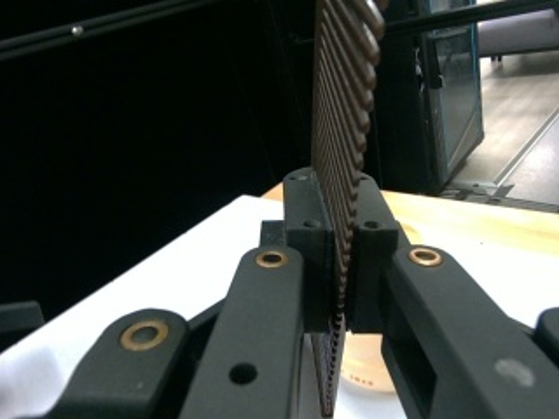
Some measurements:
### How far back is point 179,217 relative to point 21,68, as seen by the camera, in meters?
The range offset of point 179,217 beyond point 21,68 is 0.35 metres.

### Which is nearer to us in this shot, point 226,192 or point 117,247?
Between point 226,192 and point 117,247, the one more in the foreground is point 117,247.

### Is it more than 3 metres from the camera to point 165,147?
no

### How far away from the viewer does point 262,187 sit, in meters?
Looking through the camera, point 262,187 is about 1.52 metres away.

